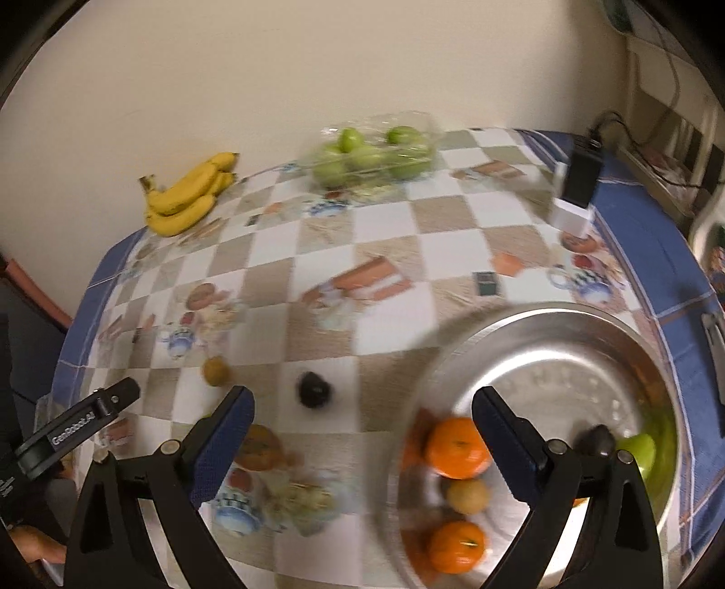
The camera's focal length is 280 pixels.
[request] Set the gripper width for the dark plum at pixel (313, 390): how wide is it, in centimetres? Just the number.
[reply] 2.8
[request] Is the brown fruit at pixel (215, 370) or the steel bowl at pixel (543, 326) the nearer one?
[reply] steel bowl
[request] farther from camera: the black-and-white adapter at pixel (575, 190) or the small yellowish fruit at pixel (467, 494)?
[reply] black-and-white adapter
